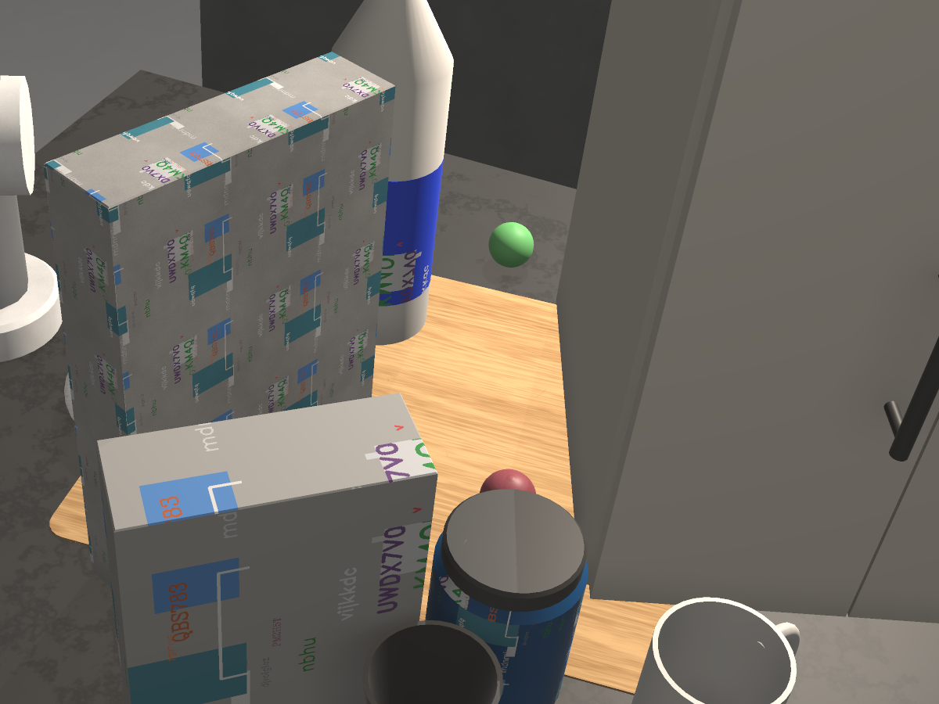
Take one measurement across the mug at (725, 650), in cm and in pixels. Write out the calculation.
Real span ≈ 8.4 cm
Edges: (648, 650), (796, 650)
Span in pixels = 796 − 648 = 148 px
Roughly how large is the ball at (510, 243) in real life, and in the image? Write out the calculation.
Real span ≈ 3.9 cm
Edges: (510, 222), (510, 267)
Span in pixels = 267 − 222 = 45 px
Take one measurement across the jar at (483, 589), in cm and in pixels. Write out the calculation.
Real span ≈ 8.5 cm
Edges: (430, 577), (578, 613)
Span in pixels = √((578 − 430)² + (613 − 577)²) = 152 px
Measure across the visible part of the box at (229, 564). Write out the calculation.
Real span ≈ 16.1 cm
Edges: (110, 577), (429, 543)
Span in pixels = √((429 − 110)² + (577 − 543)²) = 321 px
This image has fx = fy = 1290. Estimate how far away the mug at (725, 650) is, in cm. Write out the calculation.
Depth = focal length × real span ÷ span in pixels = 1290 × 8.4 ÷ 148 = 73.2 cm
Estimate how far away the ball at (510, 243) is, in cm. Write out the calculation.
Depth = focal length × real span ÷ span in pixels = 1290 × 3.9 ÷ 45 = 111.8 cm
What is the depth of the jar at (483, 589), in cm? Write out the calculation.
Depth = focal length × real span ÷ span in pixels = 1290 × 8.5 ÷ 152 = 72.1 cm
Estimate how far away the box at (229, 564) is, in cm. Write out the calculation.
Depth = focal length × real span ÷ span in pixels = 1290 × 16.1 ÷ 321 = 64.7 cm
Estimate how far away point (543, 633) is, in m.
0.713
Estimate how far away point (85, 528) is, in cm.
86.2
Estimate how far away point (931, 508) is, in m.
0.802
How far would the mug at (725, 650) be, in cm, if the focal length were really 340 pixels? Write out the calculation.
Depth = focal length × real span ÷ span in pixels = 340 × 8.4 ÷ 148 = 19.3 cm
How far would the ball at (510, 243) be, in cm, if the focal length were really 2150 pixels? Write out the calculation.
Depth = focal length × real span ÷ span in pixels = 2150 × 3.9 ÷ 45 = 186.3 cm
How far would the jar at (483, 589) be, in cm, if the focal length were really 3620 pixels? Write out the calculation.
Depth = focal length × real span ÷ span in pixels = 3620 × 8.5 ÷ 152 = 202.4 cm
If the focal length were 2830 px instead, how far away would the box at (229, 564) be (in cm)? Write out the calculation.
Depth = focal length × real span ÷ span in pixels = 2830 × 16.1 ÷ 321 = 141.9 cm
